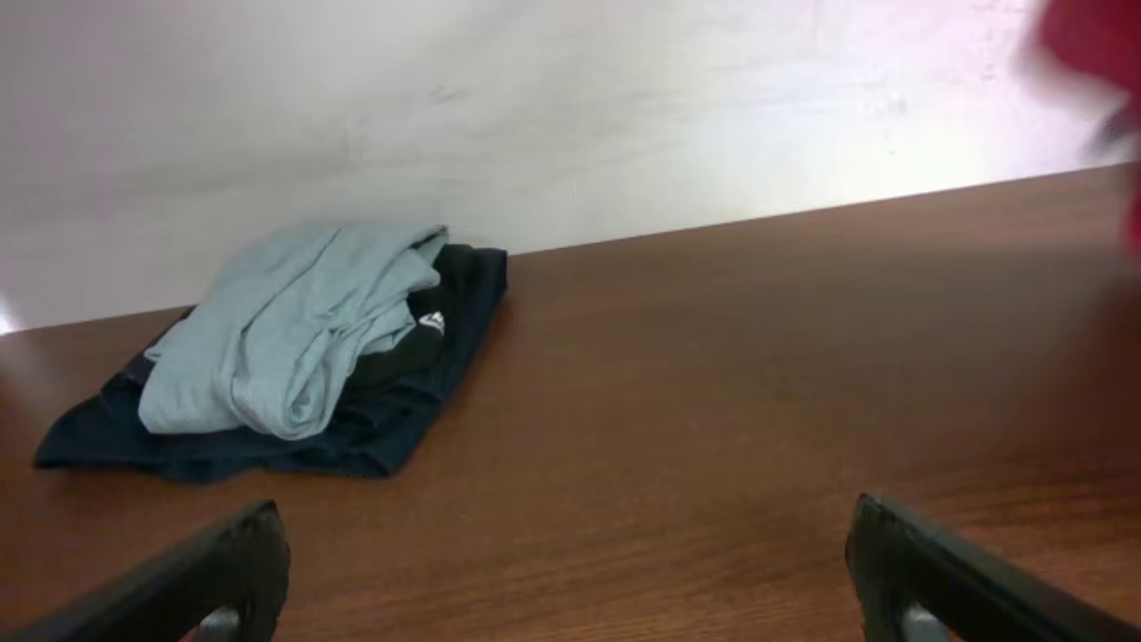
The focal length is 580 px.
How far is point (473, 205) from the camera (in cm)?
59.8
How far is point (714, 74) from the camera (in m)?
0.560
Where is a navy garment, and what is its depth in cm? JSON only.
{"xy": [97, 437], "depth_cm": 37.8}
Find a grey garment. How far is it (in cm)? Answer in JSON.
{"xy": [303, 309], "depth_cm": 39.0}
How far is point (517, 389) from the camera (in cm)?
41.6
